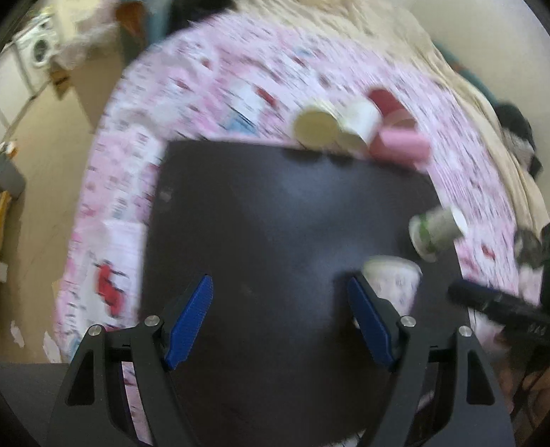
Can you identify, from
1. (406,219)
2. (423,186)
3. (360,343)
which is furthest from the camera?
(423,186)

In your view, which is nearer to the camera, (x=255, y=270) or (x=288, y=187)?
(x=255, y=270)

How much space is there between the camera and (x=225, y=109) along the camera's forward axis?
0.301 metres

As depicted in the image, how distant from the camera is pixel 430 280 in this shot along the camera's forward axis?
0.271 meters

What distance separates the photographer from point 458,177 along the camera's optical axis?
380 millimetres

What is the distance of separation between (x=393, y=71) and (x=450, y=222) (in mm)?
671

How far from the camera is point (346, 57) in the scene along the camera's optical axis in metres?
0.501

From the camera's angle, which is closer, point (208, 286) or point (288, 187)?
point (208, 286)

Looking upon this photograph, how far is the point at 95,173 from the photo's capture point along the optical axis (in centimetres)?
22.9

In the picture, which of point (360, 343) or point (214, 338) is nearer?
point (214, 338)

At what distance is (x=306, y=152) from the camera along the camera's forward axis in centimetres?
31.2

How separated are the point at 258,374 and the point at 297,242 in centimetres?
15.3

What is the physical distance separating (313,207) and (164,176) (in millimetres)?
193

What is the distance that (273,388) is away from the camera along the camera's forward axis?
17.8 cm

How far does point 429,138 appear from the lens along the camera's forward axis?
1.374 ft

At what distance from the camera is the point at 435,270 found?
11.04 inches

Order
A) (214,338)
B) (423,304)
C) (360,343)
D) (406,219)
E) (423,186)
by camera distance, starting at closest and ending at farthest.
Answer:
(214,338)
(360,343)
(423,304)
(406,219)
(423,186)

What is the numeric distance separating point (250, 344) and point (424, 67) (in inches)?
52.20

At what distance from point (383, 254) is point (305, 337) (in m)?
0.152

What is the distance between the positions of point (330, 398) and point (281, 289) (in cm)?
14.5

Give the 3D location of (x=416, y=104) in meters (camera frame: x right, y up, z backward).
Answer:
(0.425, 0.358, -0.481)

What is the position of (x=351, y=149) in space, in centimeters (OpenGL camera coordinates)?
(12.3, 11.9, -32.4)

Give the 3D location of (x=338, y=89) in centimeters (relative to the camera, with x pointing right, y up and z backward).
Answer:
(14.2, 30.6, -41.4)
